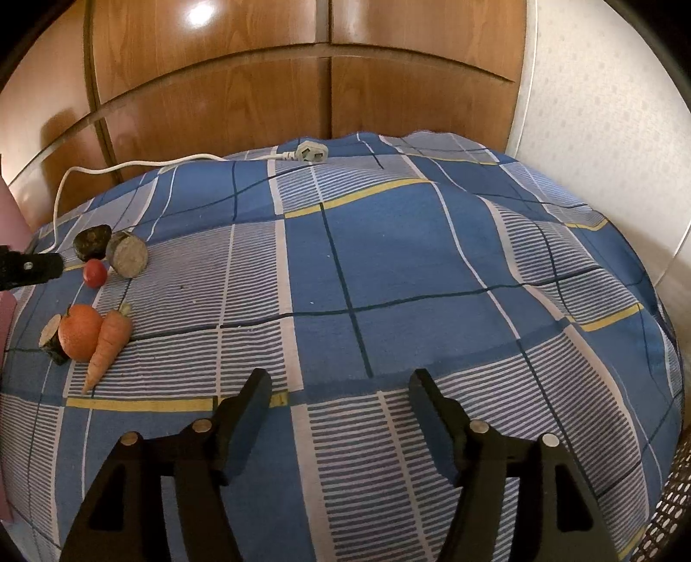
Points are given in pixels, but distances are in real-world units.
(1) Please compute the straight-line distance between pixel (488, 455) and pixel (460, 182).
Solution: 12.1 inches
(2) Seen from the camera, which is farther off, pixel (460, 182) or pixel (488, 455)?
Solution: pixel (460, 182)
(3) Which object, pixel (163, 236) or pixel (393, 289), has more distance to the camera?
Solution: pixel (163, 236)
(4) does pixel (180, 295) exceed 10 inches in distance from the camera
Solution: nope
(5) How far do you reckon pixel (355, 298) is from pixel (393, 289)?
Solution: 1.0 inches
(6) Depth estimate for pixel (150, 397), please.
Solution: 4.4 inches
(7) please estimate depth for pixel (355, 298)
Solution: 6.2 inches
